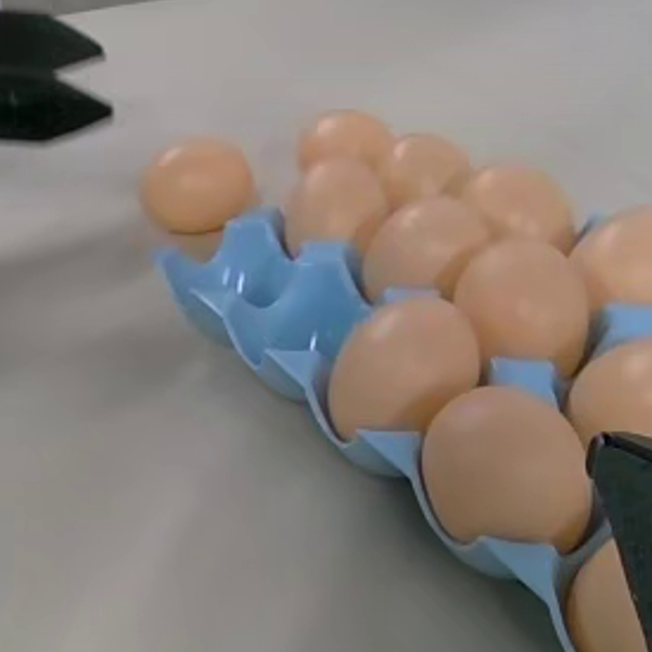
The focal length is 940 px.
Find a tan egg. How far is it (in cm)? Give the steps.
Location: (503, 458)
Edges: (500, 535), (514, 389)
Size in pixels = √((514 − 500)² + (535 − 389)²) = 147 px
Real size ≈ 4.0 cm
Depth = focal length × real size / size in pixels = 940 × 4.0 / 147 = 25.6 cm
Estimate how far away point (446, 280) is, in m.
0.324
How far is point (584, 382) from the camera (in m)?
0.279
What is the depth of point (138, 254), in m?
0.421
